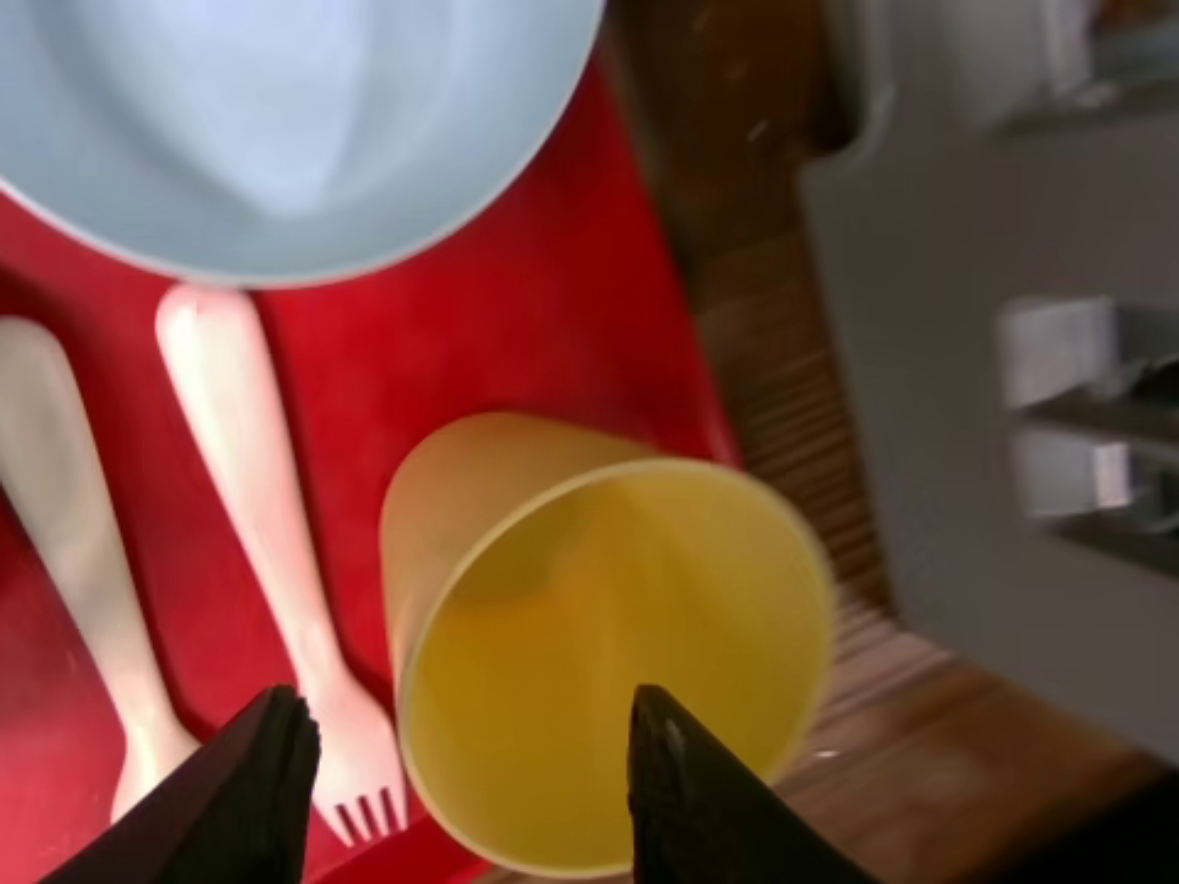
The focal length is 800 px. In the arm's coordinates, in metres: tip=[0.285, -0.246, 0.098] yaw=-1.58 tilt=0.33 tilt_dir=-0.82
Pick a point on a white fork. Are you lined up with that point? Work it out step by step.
White fork: pixel (207, 320)
Spot straight below the gripper: (424, 629)
Error right in the picture ≈ -0.033 m
Error up in the picture ≈ 0.042 m
Picture right, in the arm's axes = (cos(yaw), sin(yaw)) = (cos(-1.58), sin(-1.58)) = (-0.009, -1.000)
Picture up, in the arm's axes = (-sin(yaw), cos(yaw)) = (1.000, -0.009)
Move = error right × picture right + error up × picture up = -0.033 × (-0.009, -1.000) + 0.042 × (1.000, -0.009) = (0.042, 0.033) m
Target = tip + move = (0.285, -0.246) + (0.042, 0.033) = (0.327, -0.213) m
Distance to move = √(0.042² + 0.033²) = 0.053 m
Lined up (within 0.02 m)? 0.053 ≥ 0.02, so no
